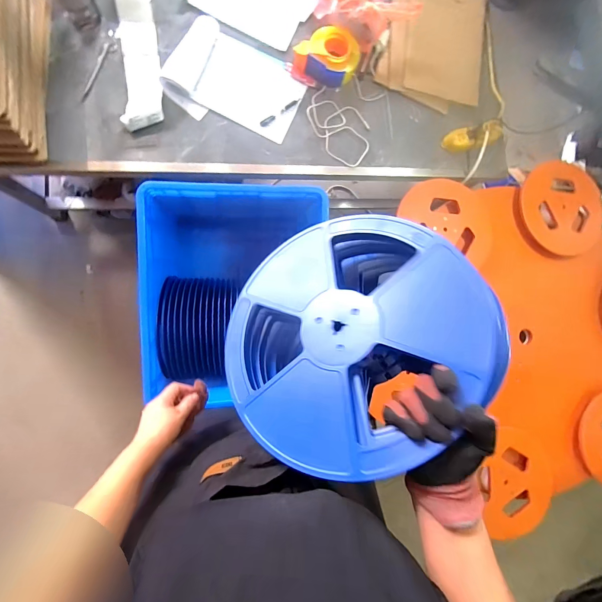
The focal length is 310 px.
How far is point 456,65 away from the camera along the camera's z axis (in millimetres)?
951

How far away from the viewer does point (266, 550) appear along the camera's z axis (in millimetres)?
225

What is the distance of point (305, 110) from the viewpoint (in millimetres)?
874

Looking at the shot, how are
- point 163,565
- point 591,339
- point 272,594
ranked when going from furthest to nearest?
point 591,339
point 163,565
point 272,594

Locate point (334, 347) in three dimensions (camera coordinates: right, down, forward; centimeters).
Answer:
(4.0, 5.6, 37.7)

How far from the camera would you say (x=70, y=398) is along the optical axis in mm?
1417

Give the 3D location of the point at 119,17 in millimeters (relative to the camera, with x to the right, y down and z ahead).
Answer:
(-470, -734, 815)

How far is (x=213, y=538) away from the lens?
0.237 m

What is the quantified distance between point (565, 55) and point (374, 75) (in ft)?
4.971

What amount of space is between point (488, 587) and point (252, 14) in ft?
4.142

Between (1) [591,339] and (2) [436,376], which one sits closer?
(2) [436,376]

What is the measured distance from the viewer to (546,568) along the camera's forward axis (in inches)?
53.00

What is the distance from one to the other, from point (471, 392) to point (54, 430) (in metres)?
1.743

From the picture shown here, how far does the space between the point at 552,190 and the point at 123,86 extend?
1.210 meters

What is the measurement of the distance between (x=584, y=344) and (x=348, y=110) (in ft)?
3.166

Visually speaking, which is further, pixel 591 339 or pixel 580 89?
pixel 580 89

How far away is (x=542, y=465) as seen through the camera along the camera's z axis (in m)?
0.831

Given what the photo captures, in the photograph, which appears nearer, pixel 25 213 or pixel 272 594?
pixel 272 594

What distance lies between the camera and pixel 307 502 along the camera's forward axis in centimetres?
27.6

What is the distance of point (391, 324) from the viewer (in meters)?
0.362

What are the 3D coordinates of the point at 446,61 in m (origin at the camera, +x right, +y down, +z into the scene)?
(0.440, -0.722, 0.948)

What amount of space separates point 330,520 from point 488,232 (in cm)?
83.4

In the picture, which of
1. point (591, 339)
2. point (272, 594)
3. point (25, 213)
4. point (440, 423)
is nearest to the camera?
point (272, 594)
